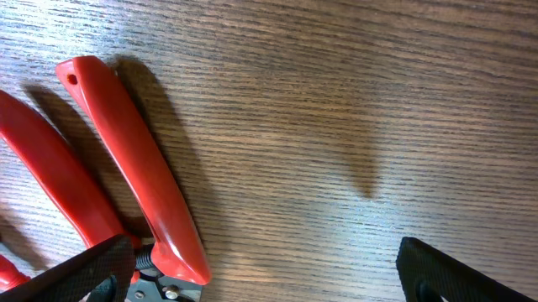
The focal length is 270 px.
### Looking at the image, how far left or right of the fingertips is the pliers near 174,257? Answer in mm. Use a full sentence.
The left/right displacement of the pliers near 174,257 relative to the tool tip is 36 mm to the left.

### How should the TCP move vertically in its camera image, up or down, to point straight at the pliers near 174,257? Use a full sentence.
For the jaws to point directly at the pliers near 174,257, the camera frame direction is down.

